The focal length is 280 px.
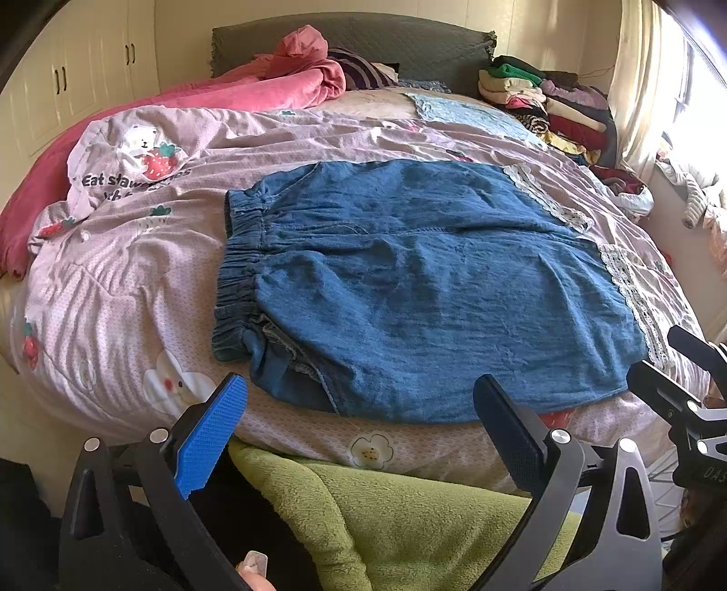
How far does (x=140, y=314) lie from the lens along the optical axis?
204mm

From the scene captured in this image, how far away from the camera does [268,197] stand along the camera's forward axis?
11.48 inches

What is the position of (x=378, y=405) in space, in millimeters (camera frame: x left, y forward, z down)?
(-11, 168, 67)

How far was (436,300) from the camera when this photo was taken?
21.6 centimetres

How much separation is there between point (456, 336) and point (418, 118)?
79.8 cm

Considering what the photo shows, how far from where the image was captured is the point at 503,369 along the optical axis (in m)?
0.190

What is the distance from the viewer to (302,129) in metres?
0.466

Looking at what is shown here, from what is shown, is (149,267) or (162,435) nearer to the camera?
(162,435)

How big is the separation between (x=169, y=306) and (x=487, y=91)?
7.073 ft

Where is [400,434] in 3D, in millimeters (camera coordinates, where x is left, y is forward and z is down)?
(-28, 178, 94)

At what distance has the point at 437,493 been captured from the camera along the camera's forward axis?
0.142m

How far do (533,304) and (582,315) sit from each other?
7.0 centimetres

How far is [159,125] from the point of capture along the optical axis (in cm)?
36.5

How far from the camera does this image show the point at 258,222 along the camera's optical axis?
0.839ft

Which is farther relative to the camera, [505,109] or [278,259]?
[505,109]

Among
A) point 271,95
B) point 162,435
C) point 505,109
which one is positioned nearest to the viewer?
point 162,435

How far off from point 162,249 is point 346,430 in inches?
10.16

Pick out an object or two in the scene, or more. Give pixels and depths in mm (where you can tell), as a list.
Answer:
- pink quilt [114,272]
- pink duvet [272,86]: 650 mm
- green fleece blanket [409,513]: 130 mm
